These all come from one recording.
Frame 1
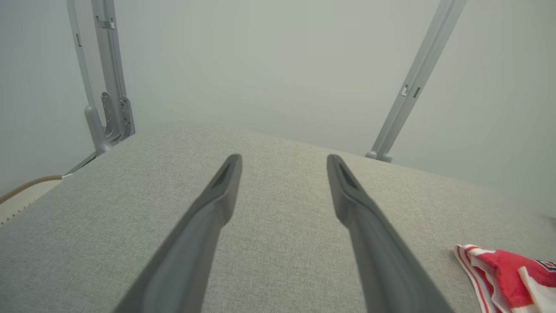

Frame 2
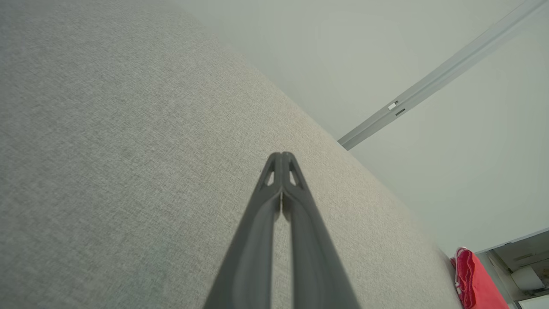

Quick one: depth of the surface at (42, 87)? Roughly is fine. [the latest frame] 15 cm or so.
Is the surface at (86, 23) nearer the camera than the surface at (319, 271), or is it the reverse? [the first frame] The surface at (319, 271), I think.
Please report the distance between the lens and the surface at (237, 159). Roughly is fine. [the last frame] The camera is 23 cm from the surface at (237, 159).
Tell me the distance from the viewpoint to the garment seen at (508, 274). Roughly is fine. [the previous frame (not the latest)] It's 23 cm away.
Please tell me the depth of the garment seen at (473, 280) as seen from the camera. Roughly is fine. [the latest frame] That's 41 cm.
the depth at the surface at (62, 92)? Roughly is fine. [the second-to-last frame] Looks like 58 cm.
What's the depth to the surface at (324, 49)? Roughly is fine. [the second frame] The surface at (324, 49) sits about 66 cm away.
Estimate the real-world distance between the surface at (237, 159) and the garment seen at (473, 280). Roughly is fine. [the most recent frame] The distance is about 57 cm.
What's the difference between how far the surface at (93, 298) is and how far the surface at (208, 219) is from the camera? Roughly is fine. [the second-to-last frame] 10 cm.
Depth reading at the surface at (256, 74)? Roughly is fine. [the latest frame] I'd say 40 cm.
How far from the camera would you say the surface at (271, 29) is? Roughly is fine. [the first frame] Looks like 65 cm.
